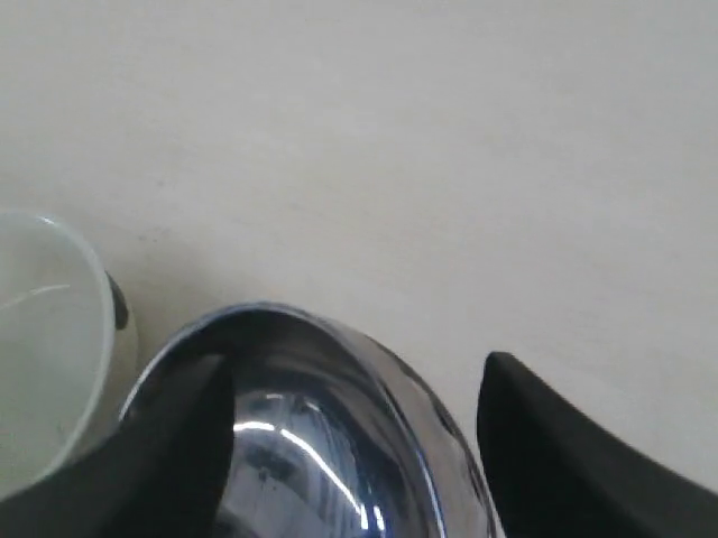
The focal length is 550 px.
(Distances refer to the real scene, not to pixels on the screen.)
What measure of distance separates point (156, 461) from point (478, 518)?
15.7 cm

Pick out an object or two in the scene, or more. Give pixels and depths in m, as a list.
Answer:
- white bowl (45, 359): 0.279 m

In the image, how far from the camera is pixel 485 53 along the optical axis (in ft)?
0.887

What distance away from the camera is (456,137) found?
0.260 metres

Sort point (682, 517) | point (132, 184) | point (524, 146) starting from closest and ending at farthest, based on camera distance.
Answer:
point (682, 517) < point (524, 146) < point (132, 184)

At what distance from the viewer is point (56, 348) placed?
280mm

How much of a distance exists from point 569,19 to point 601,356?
0.520ft

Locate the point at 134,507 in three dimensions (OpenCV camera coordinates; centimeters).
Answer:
(-2.9, 3.3, 7.1)

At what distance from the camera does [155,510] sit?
0.079 meters

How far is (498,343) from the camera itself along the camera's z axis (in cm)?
22.6

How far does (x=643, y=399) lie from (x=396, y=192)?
0.131 meters

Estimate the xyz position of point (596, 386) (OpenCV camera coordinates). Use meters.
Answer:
(0.091, 0.053, 0.212)

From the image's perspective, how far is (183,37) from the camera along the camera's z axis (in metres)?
0.325

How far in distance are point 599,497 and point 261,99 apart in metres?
0.266

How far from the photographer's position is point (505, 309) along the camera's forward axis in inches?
9.02

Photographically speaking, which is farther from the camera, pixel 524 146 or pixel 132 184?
pixel 132 184

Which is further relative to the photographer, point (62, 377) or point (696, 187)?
point (62, 377)

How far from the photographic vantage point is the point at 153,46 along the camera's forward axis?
0.329 metres
